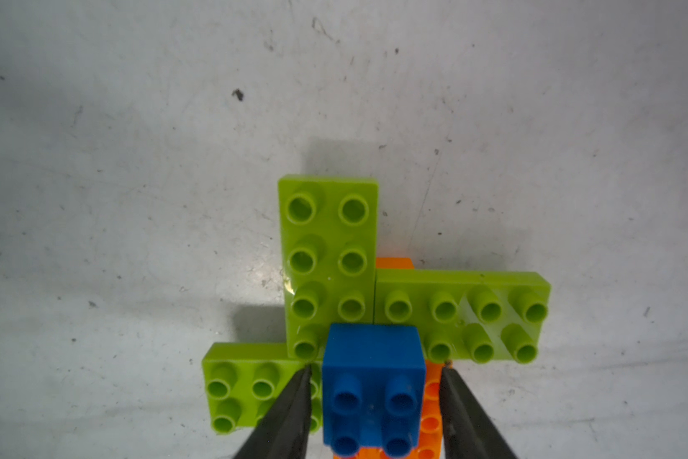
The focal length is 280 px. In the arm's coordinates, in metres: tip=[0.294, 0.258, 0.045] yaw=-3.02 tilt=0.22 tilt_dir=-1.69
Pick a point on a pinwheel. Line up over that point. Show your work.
Pinwheel: at (328, 251)
Spot straight below the gripper: (380, 385)
Offset right in the image ≈ -0.017 m
Offset up in the image ≈ 0.042 m
Image right, in the arm's axes = (cos(yaw), sin(yaw)) = (cos(-3.02), sin(-3.02)) = (-0.993, -0.121)
Image up, in the arm's axes = (-sin(yaw), cos(yaw)) = (0.121, -0.993)
Move = offset right * image right + offset up * image up = -0.017 * (-0.993, -0.121) + 0.042 * (0.121, -0.993) = (0.022, -0.040) m
Goal = tip + move = (0.294, 0.258) + (0.022, -0.040) = (0.316, 0.218) m
Length of the move = sqrt(0.022^2 + (-0.040)^2) = 0.046 m
Lined up to begin with (within 0.02 m)? 0.046 >= 0.02, so no
